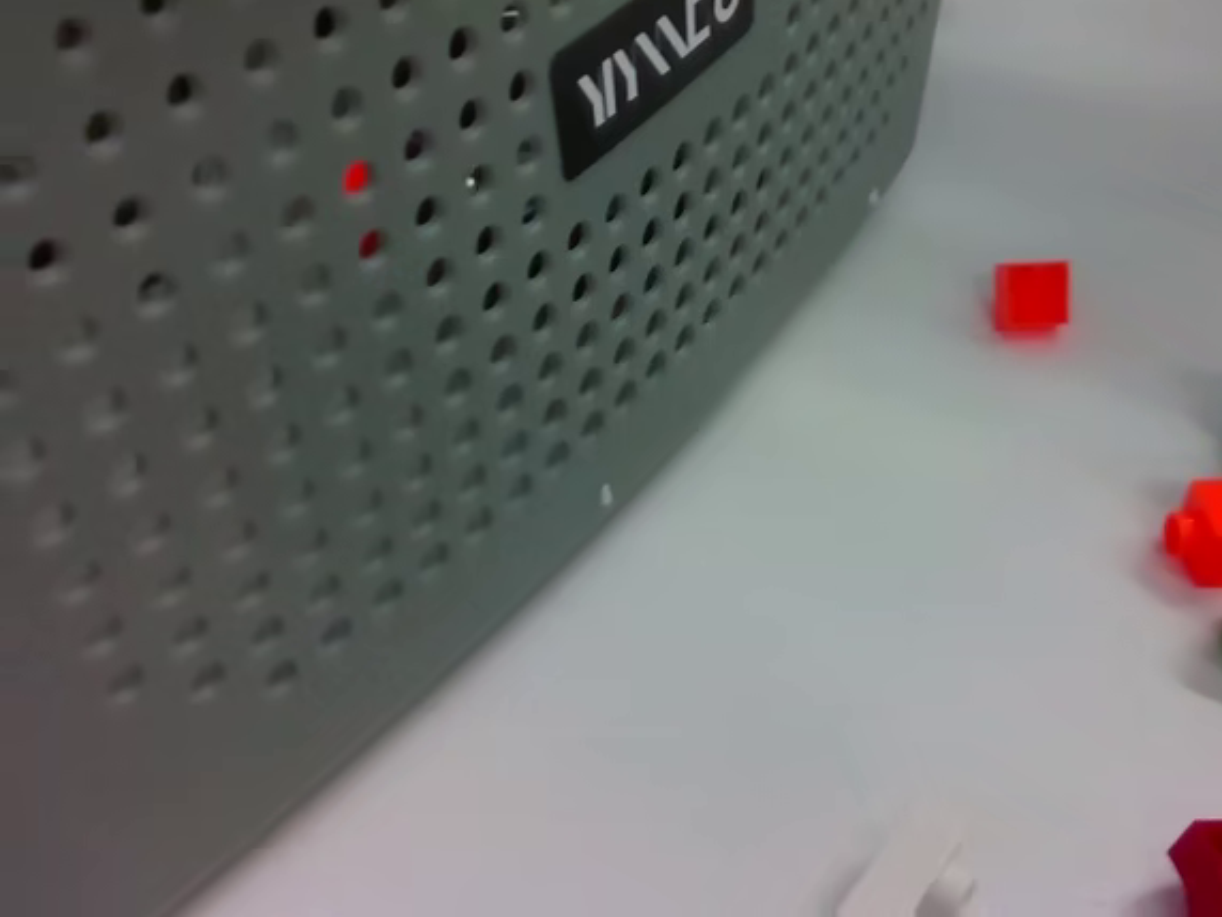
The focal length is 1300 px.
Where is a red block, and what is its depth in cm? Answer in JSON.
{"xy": [1032, 293], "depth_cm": 31.7}
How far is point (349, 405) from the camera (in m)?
0.181
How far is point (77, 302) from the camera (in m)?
0.139
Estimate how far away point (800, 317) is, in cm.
32.9
